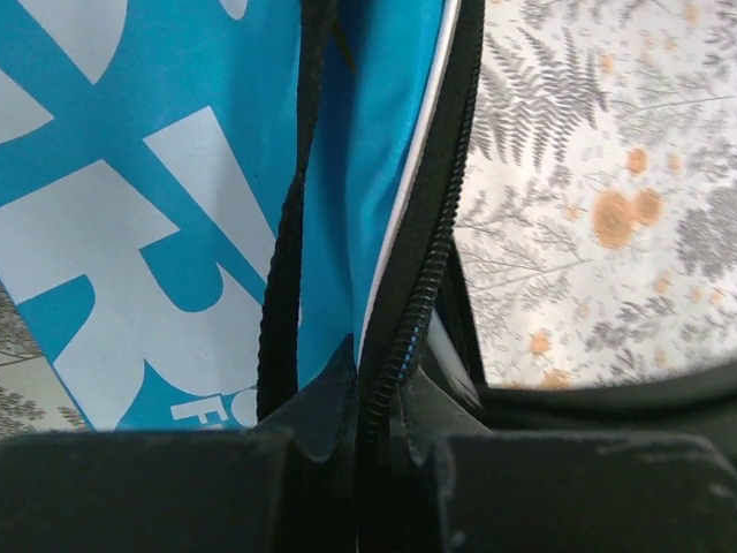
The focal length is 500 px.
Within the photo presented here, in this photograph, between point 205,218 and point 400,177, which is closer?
point 400,177

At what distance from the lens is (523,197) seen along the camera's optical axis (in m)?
0.351

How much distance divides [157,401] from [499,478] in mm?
246

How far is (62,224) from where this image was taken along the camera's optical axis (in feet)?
0.739

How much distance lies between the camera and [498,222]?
0.343 metres

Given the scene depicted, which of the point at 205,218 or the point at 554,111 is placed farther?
the point at 554,111

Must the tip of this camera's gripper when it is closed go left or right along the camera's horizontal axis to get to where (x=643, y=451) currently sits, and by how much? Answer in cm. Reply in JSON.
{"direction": "right", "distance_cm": 1.6}

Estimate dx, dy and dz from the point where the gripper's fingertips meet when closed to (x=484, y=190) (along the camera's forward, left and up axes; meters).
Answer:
(0.190, -0.077, 0.079)

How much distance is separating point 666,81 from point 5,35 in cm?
45.0

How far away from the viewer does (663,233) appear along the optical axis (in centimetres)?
40.8

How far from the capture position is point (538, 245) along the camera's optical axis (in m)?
0.357

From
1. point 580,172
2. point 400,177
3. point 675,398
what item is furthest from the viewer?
point 580,172

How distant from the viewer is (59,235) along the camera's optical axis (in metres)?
0.226

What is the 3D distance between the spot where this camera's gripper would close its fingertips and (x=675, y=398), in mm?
80

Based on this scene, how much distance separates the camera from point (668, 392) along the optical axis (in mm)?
125

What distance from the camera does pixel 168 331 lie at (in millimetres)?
240

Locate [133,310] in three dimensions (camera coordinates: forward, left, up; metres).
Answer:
(0.235, 0.110, -0.016)

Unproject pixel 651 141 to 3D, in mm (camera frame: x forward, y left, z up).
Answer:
(400, -234, 112)

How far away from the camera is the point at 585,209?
1.227 ft

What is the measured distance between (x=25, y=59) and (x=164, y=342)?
13.4 centimetres

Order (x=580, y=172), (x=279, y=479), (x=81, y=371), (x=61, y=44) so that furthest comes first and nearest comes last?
(x=580, y=172) > (x=81, y=371) > (x=61, y=44) > (x=279, y=479)

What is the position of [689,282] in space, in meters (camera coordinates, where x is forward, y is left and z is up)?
(0.423, -0.282, -0.005)

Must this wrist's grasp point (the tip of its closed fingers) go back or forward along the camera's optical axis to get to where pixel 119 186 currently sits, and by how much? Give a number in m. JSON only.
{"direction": "forward", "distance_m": 0.075}

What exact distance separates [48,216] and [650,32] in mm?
446

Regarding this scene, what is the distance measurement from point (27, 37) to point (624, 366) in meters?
0.433

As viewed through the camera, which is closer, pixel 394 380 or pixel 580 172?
pixel 394 380

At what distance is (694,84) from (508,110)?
8.14 inches
